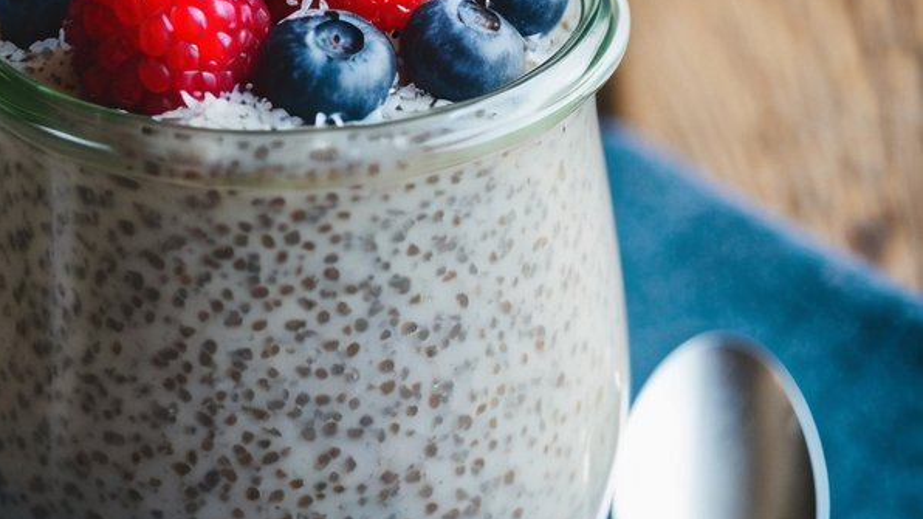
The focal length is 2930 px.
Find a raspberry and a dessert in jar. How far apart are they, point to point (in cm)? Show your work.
Raspberry: pixel (163, 24), depth ≈ 31.2 cm
Dessert in jar: pixel (276, 285), depth ≈ 31.4 cm
Gap across the image ≈ 3.1 cm
Depth gap = 31.4 − 31.2 = 0.2 cm
Total distance = √(gap across the image² + depth gap²) = √(3.1² + 0.2²) = 3.1 cm
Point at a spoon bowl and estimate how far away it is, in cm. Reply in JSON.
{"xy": [720, 481], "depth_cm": 37.9}
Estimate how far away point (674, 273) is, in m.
0.426
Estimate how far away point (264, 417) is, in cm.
31.7
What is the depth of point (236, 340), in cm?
31.5
